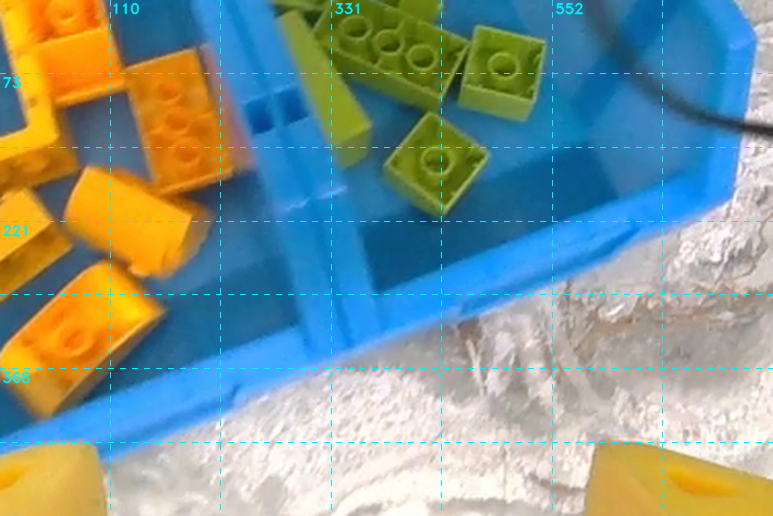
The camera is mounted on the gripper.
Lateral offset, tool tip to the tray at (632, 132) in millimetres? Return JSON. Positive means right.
{"right_mm": 117}
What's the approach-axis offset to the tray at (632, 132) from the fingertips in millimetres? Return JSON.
{"answer_mm": 237}
